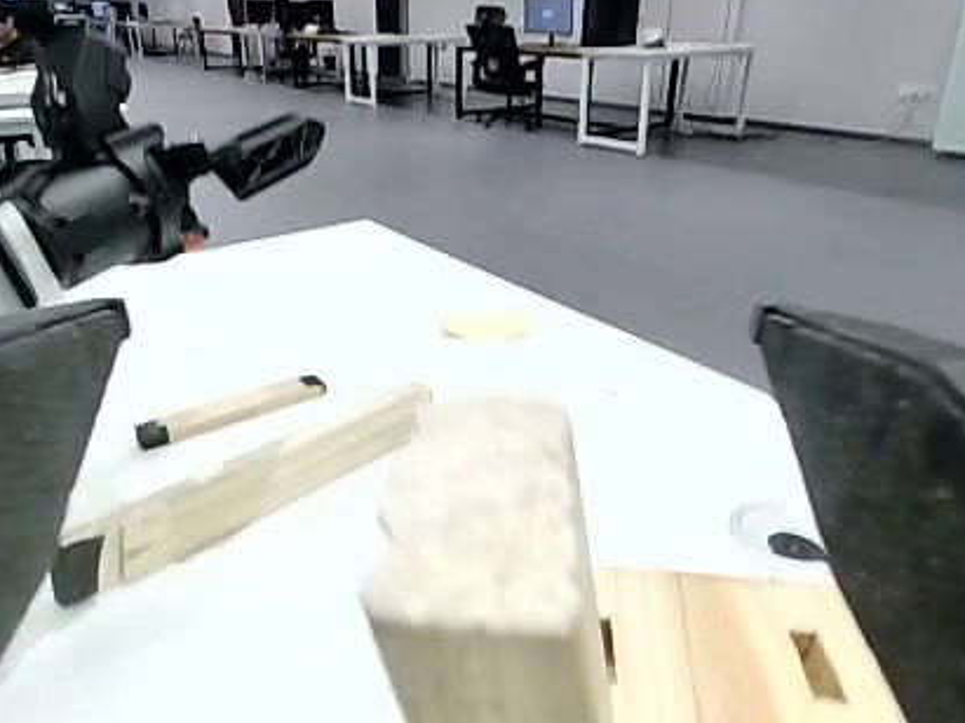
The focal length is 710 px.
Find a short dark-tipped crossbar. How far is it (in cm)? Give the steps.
Pixel: (231, 411)
Edge pixels: (136, 439), (322, 381)
Span in the image = sqrt((322 - 136)**2 + (439 - 381)**2) = 195 px
Real span ~ 13.5 cm
Depth = focal length * real span / span in the image = 710 * 13.5 / 195 = 49.2 cm
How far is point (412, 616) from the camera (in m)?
0.071
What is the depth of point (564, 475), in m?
0.085
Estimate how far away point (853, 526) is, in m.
0.075
